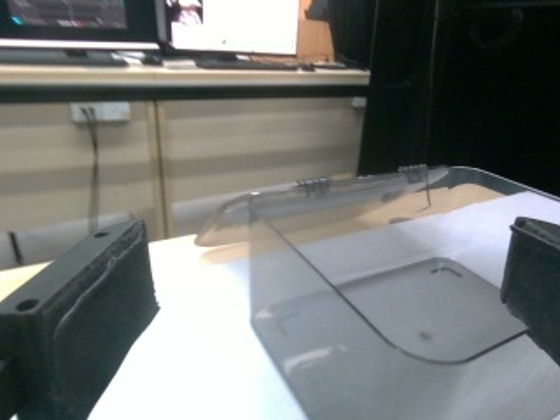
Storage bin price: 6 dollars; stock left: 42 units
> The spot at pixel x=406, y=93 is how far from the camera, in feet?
4.5
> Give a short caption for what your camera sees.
Clear plastic box between dark gripper fingers
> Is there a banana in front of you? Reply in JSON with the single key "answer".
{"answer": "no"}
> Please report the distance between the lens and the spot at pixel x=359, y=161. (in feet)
4.8
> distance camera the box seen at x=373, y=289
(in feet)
1.1
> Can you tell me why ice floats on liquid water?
Ice floats because it is less dense than liquid water.
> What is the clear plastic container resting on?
The clear container is resting on a white surface that looks like a sheet of paper.
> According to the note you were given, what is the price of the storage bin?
The storage bin costs 6 dollars.
